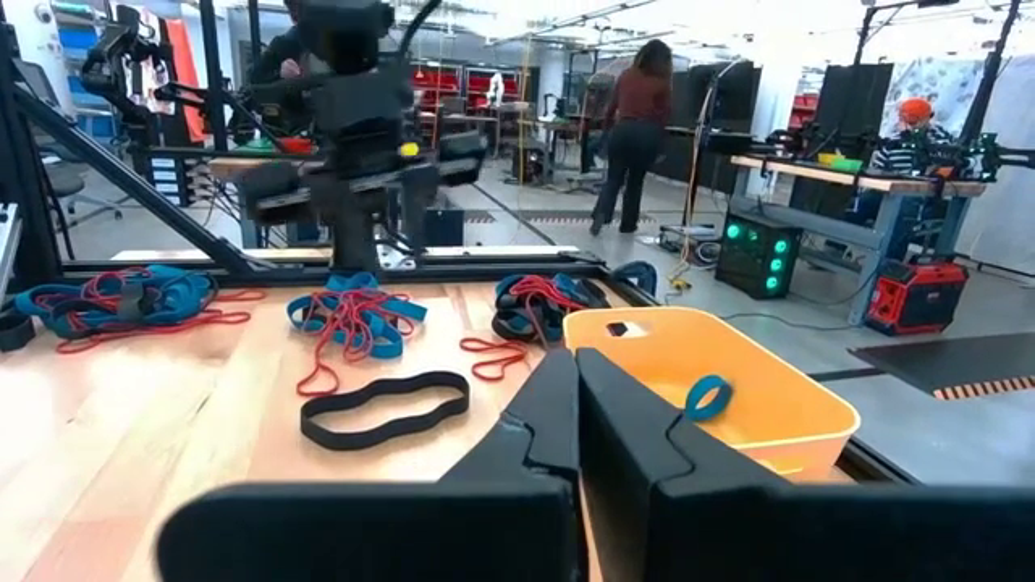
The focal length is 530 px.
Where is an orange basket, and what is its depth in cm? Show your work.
Location: (788, 422)
Endpoints: (606, 310), (839, 453)
Apparent span = sqrt((839 - 606)**2 + (453 - 310)**2) = 273 px
Actual span ~ 21.3 cm
Depth = focal length * actual span / apparent span = 530 * 21.3 / 273 = 41.4 cm
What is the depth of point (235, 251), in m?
0.687
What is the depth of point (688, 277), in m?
3.695
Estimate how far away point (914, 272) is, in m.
2.809
